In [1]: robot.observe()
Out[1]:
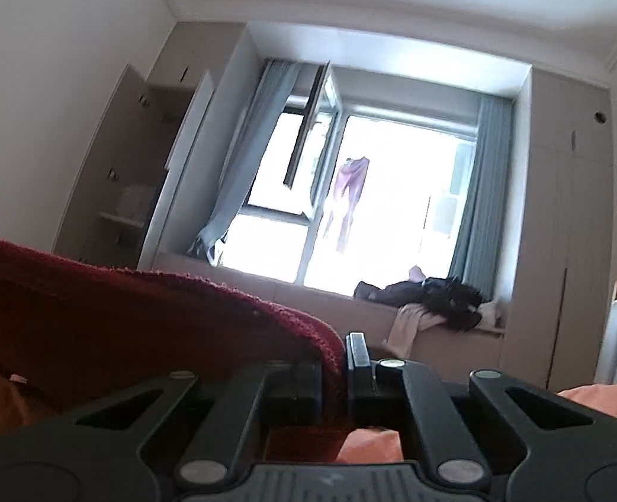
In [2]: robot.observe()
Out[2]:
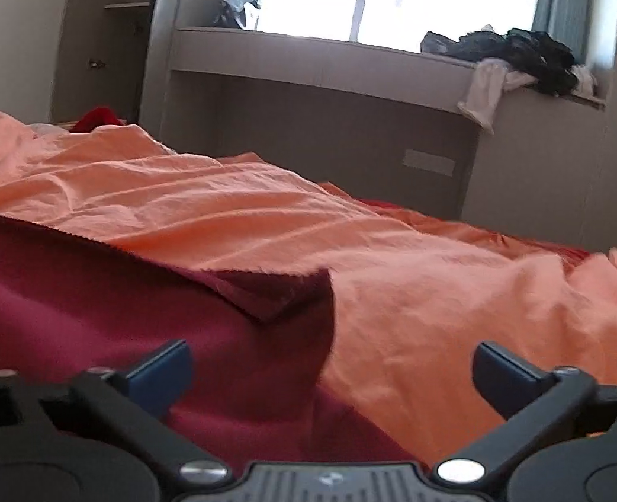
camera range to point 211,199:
0.51 m.
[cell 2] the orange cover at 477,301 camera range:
0.29 m.
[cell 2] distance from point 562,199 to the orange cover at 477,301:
1.54 m.
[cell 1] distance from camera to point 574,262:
2.01 m.
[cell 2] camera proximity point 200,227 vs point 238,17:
Point 200,227.
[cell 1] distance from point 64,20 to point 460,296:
2.56 m.
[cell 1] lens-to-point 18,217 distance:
1.95 m.
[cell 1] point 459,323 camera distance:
2.01 m.
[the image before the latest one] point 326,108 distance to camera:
2.89 m.
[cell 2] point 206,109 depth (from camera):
2.24 m.
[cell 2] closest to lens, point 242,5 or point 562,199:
Point 562,199.
